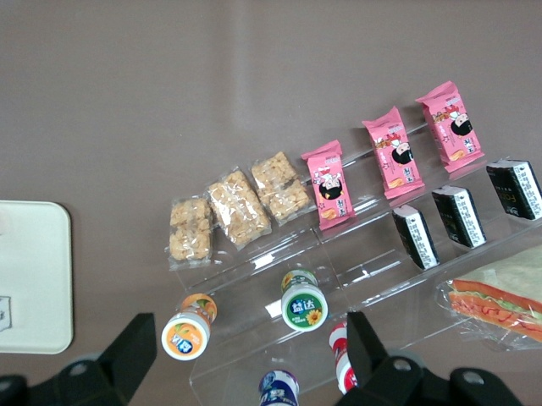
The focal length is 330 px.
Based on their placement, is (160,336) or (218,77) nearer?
(218,77)

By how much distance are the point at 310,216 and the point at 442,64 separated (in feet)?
1.06

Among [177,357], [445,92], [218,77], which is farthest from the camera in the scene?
[218,77]

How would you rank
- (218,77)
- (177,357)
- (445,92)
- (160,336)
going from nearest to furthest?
(177,357), (445,92), (218,77), (160,336)

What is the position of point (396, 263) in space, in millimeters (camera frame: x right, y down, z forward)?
(207, 102, 551)

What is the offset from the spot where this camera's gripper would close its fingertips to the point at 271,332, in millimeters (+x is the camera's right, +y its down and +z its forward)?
(4, 171, 408)

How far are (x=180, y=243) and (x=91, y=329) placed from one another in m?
0.25

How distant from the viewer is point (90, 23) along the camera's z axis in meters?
0.52

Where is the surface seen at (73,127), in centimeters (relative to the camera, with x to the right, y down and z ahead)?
(-33.5, -12.7, 53.8)

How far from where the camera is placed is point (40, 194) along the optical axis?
1.798 ft

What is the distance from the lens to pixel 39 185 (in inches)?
21.53

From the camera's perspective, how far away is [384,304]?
55.8 cm

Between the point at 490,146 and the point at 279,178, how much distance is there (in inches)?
13.87

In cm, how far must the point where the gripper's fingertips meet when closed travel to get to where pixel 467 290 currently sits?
32.2

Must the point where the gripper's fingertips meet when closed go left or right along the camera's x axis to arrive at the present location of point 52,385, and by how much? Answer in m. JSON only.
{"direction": "left", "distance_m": 0.056}

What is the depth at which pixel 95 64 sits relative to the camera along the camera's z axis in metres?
0.53

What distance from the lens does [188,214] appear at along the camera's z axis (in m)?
0.52

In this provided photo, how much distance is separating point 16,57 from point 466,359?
3.012 ft

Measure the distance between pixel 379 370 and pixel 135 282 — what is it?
1.791 ft

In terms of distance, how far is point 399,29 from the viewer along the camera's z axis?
51.7cm

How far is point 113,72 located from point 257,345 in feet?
1.71

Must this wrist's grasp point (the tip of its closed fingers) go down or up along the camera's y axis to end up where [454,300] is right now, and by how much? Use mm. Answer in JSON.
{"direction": "down", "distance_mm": 65}

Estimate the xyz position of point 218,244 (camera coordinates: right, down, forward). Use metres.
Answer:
(-0.094, 0.068, 0.551)

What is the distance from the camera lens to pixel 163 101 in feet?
1.75

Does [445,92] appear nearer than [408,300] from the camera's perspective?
Yes

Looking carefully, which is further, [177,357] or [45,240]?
[45,240]

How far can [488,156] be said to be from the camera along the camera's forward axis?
531mm
